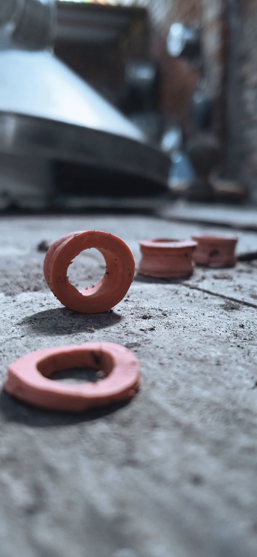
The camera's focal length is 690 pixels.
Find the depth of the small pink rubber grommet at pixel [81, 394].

15.1 centimeters

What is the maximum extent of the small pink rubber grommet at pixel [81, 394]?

3.1 centimeters

